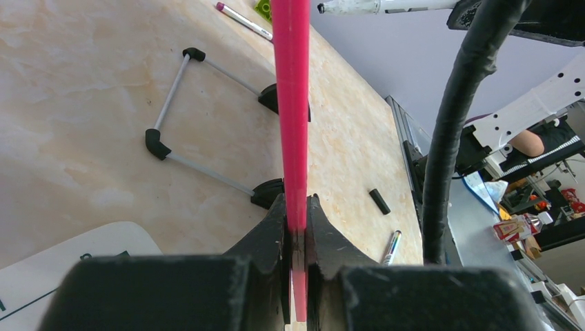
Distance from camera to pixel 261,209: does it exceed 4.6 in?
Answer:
Yep
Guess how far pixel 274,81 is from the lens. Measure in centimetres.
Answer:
It's 43.2 cm away.
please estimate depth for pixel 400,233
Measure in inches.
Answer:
17.0 in.
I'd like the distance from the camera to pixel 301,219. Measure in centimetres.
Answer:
Roughly 10.3 cm.
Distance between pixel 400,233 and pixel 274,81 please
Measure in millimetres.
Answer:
They're about 286 mm apart.
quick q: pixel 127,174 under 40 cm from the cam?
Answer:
Yep
